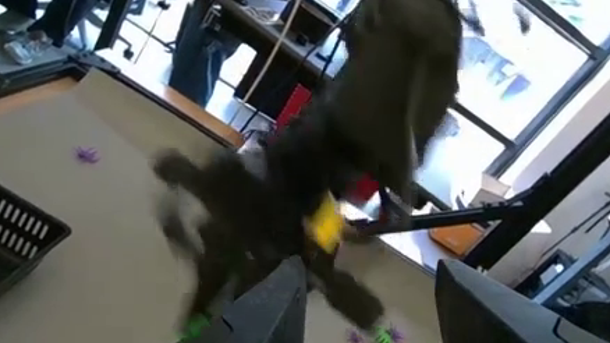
Question: point (3, 336) further from lens than point (522, 262)
Answer: No.

Question: point (3, 152) further from lens than point (490, 128)
Answer: No.

Question: point (522, 62) further from lens than point (419, 77)
Answer: Yes.

